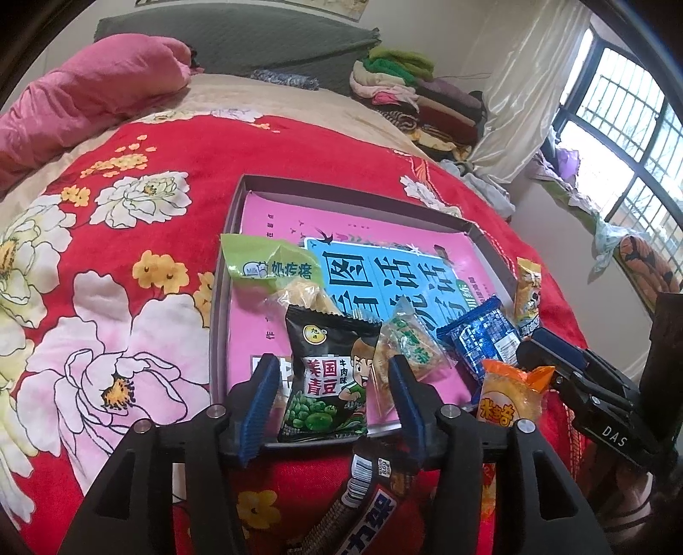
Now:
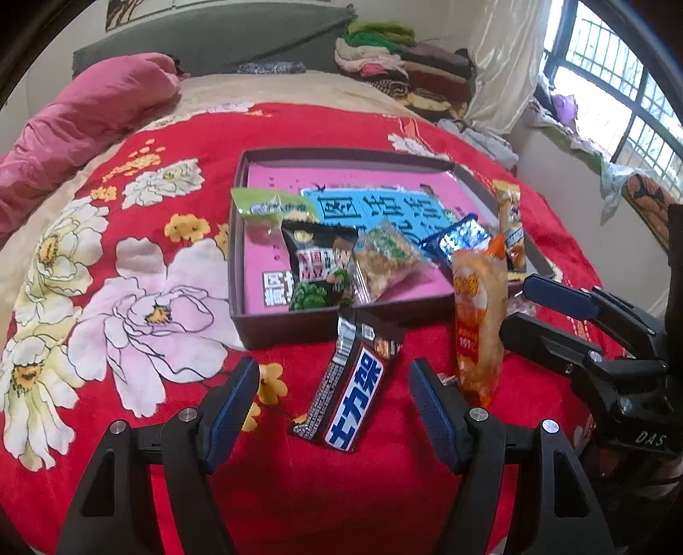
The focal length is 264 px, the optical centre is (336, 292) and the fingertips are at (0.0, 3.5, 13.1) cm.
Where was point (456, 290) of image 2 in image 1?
[481, 411]
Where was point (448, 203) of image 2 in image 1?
[462, 272]
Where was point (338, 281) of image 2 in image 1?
[353, 399]
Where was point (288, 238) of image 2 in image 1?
[294, 332]
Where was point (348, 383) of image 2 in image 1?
[357, 523]
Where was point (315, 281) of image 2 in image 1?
[325, 398]
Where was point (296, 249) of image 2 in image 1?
[304, 353]
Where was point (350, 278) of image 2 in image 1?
[366, 391]
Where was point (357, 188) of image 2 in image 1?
[369, 244]
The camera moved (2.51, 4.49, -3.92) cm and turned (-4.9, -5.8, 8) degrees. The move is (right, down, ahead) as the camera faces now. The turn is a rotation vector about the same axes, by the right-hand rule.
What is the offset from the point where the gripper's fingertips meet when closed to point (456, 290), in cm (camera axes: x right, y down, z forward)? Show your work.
Match in image 1: (481, 411)
Lens distortion: too large to triangulate
Depth: about 15.5 cm
Right of the camera: about 7.6 cm
Down from the camera: about -0.1 cm
From the fingertips = (right, down, depth) - fingertips = (7.6, -0.1, 15.5) - (0.0, 3.5, 13.1) = (7.6, -3.6, 2.4) cm
Would the fingertips close on that exact spot? no
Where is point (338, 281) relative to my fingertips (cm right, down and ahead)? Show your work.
Match in image 1: (353, 399)
Lens distortion: small
Corrected for the turn = (353, 399) rotated by (4.9, 5.8, -8) degrees = (392, 370)
Disparity in y = 370 - 281 = 89 px
Pixels from centre = 370 - 292 = 78 px
Depth = (focal length * move down - pixels from centre * move ahead) / disparity = (264 * 4.49 - 78 * (-3.92)) / 89 = (1185.36 - (-305.76)) / 89 = 1491.12 / 89 = 16.8 cm
Right of the camera = (x - centre x) * depth / focal length = (338 - 336) * 16.8 / 264 = 0.1 cm
Down from the camera = (y - centre y) * depth / focal length = (281 - 292) * 16.8 / 264 = -0.7 cm
From the fingertips = (right, down, depth) - fingertips = (0.1, -0.7, 16.8) - (0.0, 3.5, 13.1) = (0.1, -4.2, 3.7) cm
Would the fingertips close on that exact spot? no
